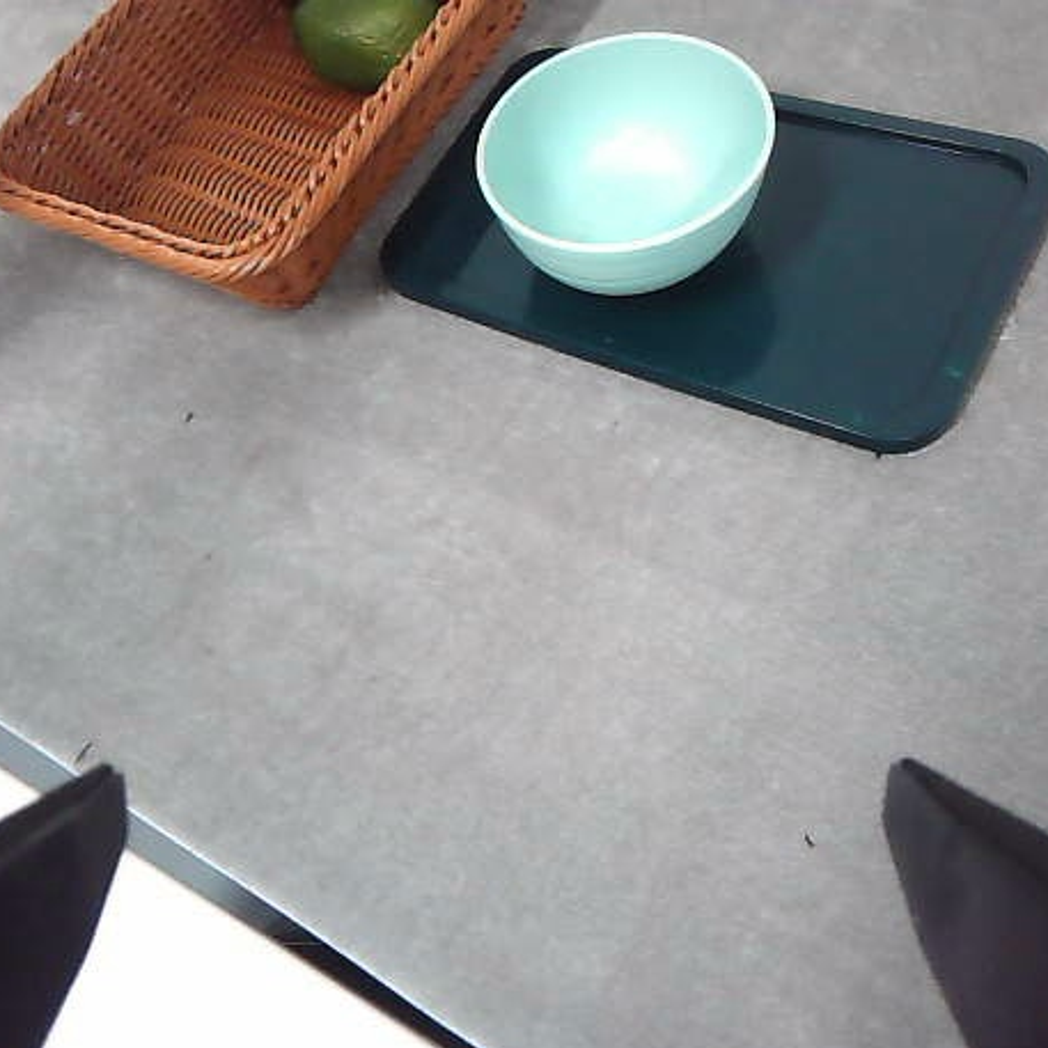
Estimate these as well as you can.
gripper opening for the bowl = 4.6 inches
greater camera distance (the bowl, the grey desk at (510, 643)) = the bowl
